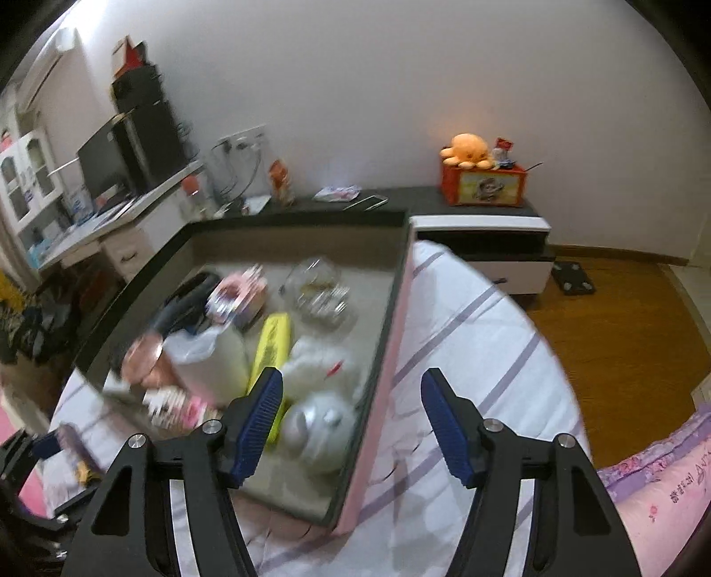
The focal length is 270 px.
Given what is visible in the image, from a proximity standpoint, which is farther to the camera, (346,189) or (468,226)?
(346,189)

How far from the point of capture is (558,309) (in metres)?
0.991

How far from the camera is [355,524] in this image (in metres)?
0.113

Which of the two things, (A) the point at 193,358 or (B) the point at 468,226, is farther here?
(B) the point at 468,226

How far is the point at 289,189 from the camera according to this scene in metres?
1.111

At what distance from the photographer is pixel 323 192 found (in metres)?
1.132

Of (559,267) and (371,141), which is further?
(559,267)

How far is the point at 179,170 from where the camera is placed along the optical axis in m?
0.951

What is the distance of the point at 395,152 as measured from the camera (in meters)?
1.031

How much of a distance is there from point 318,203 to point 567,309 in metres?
1.236

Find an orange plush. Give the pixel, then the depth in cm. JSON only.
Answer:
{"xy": [468, 149], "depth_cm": 80.1}

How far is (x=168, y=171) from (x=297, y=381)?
122.9 centimetres

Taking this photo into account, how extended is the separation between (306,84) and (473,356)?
1159 millimetres

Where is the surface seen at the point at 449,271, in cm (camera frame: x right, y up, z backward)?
(9.3, 3.1, -24.5)

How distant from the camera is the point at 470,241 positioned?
2.976ft

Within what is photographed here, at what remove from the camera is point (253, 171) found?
1.117 m

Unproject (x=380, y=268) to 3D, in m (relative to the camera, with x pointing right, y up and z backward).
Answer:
(0.028, 0.034, -0.257)

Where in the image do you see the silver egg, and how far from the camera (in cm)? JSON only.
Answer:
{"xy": [318, 426], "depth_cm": 11.7}

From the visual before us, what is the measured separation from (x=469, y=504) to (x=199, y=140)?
4.865 feet
